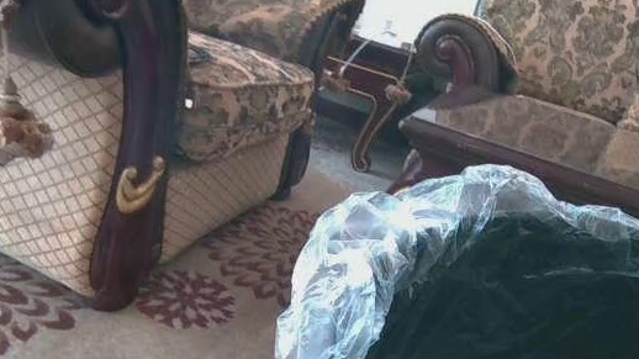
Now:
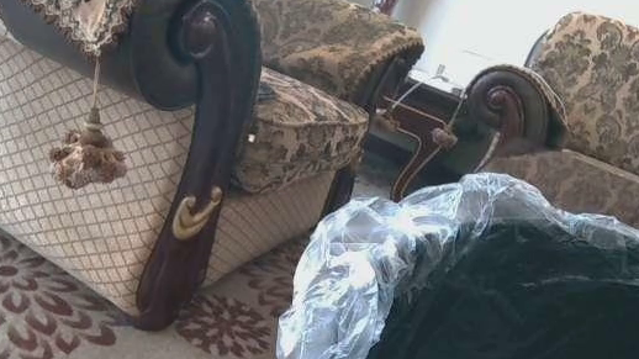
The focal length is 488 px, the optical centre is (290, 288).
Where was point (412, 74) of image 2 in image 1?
[359, 32]
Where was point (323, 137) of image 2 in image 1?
[266, 98]
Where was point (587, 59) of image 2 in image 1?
[534, 2]
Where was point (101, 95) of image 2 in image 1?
[24, 70]
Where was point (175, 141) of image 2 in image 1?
[106, 111]
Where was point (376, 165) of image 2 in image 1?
[336, 132]
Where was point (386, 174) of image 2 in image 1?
[347, 139]
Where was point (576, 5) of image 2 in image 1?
out of view
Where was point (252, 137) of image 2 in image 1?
[189, 102]
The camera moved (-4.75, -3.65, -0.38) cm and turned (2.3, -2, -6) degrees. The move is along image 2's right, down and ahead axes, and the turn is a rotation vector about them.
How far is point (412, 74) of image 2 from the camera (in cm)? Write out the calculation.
In image 1: (359, 32)
Lens distortion: small
With the camera's turn undone = (359, 32) rotated by (-2.3, 2, 6) degrees = (400, 64)
Shift in x = 400 - 412 = -12 px
Pixels from centre = 400 - 290 = 110 px
Depth = (focal length * move right - pixels from centre * move ahead) / shift = (488 * (-4.75) - 110 * (-0.38)) / (-12) = (-2318 - (-41.8)) / (-12) = -2276.2 / (-12) = 189.7 cm
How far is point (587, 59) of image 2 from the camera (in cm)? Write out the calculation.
In image 1: (534, 2)
Lens distortion: small
With the camera's turn undone = (534, 2) rotated by (-2.3, 2, 6) degrees = (578, 50)
Shift in x = 578 - 587 = -9 px, too small to triangulate
Depth ~ 203.2 cm
